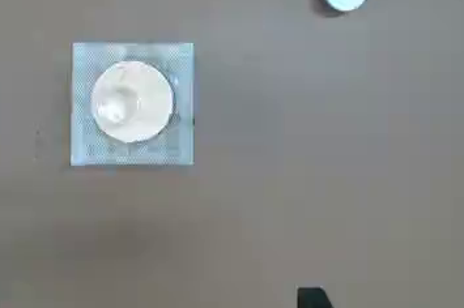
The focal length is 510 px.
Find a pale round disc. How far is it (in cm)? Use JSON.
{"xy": [131, 94], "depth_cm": 51.3}
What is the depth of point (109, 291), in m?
0.65
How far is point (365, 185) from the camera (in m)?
0.64
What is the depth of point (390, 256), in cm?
63.8
